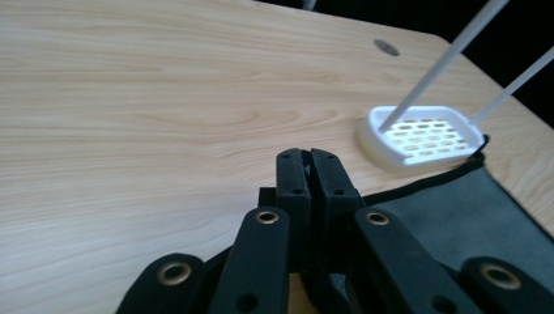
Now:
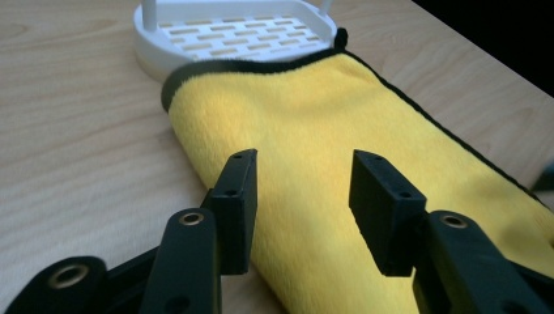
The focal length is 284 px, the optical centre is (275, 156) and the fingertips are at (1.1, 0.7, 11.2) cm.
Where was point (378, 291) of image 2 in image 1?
out of view
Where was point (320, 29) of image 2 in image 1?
[468, 136]
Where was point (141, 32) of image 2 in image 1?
[376, 132]
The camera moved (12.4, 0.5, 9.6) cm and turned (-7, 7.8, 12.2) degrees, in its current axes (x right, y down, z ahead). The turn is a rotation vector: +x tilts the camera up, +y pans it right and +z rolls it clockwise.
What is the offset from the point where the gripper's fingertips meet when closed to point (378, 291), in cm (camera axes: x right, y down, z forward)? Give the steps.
In image 1: out of view, so can't triangulate
Depth by eye ≈ 10.6 cm
Right of the camera = (x - centre x) · depth / focal length = (378 - 275) · 10.6 / 284 = 3.8 cm
Down from the camera = (y - centre y) · depth / focal length = (291 - 156) · 10.6 / 284 = 5.0 cm
Offset = (right, down, depth) - fingertips = (3.8, 5.0, 10.6) - (1.1, 0.7, 11.2) = (2.7, 4.3, -0.6) cm
Is that point where the fingertips would close? no
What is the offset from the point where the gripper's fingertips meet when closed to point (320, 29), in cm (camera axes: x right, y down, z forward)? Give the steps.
In image 1: (468, 136)
Lens distortion: small
With the camera's turn undone = (468, 136) rotated by (7, -7.8, -12.2) degrees = (408, 69)
Disparity in x = 408 - 320 = 88 px
Pixels from centre = 408 - 275 = 133 px
Depth = (focal length · move right - pixels from centre · move ahead) / disparity = (284 · 12.4 - 133 · 9.6) / 88 = (3521.6 - 1276.8) / 88 = 2244.8 / 88 = 25.5 cm
Right of the camera = (x - centre x) · depth / focal length = (320 - 275) · 25.5 / 284 = 4.0 cm
Down from the camera = (y - centre y) · depth / focal length = (29 - 156) · 25.5 / 284 = -11.4 cm
Offset = (right, down, depth) - fingertips = (4.0, -11.4, 25.5) - (1.1, 0.7, 11.2) = (2.9, -12.1, 14.3) cm
Is that point where the fingertips would close? no
